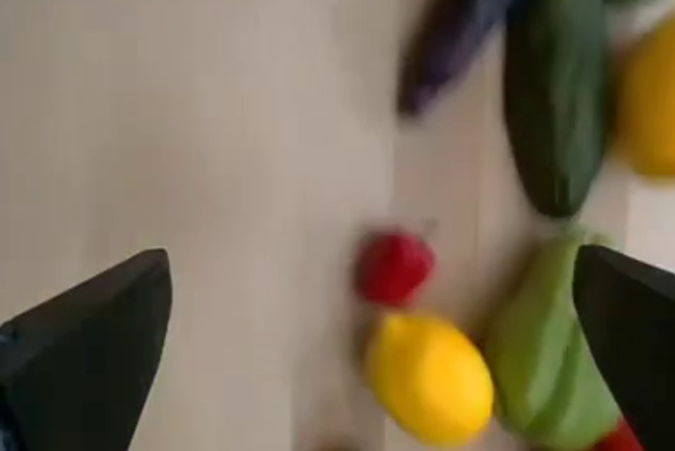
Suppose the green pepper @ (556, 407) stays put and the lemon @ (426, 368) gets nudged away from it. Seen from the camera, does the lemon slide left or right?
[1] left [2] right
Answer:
1
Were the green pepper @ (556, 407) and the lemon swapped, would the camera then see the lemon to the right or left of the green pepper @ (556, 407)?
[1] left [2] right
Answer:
2
